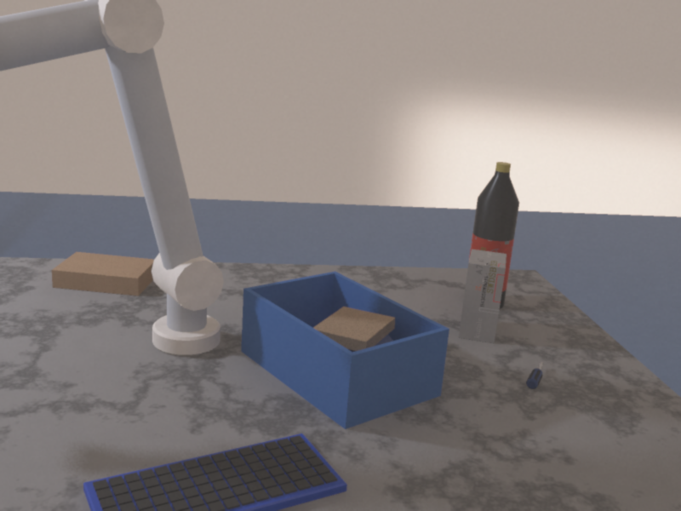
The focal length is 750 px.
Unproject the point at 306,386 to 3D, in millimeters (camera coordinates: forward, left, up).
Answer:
(1173, 53, -205)

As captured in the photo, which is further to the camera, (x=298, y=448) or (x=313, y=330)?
(x=313, y=330)

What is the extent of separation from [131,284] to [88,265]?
11.9cm

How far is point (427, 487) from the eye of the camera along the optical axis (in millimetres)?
984

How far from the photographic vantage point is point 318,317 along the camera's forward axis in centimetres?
140.6

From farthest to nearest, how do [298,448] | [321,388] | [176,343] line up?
[176,343]
[321,388]
[298,448]

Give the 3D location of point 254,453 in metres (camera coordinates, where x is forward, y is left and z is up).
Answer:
(1.005, 0.116, -0.266)

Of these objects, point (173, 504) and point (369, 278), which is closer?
point (173, 504)

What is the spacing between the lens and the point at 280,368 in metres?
1.228

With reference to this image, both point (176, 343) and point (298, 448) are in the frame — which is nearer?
point (298, 448)

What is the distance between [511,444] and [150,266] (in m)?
0.862

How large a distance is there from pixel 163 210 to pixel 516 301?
0.835 meters

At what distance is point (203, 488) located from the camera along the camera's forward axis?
3.018 ft

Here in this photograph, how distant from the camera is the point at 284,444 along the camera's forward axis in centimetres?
102.4

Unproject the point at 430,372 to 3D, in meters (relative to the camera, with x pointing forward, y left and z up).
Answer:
(1.191, -0.143, -0.187)

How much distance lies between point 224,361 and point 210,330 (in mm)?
68

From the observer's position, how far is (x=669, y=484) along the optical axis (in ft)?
3.391

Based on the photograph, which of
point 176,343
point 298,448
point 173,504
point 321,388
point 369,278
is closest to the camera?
point 173,504

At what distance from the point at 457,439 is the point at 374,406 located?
0.132 m

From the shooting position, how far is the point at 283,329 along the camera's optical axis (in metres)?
1.204

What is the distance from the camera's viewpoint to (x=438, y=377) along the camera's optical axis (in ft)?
3.966

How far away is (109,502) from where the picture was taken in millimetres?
882

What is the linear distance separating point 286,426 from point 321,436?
5.6 cm
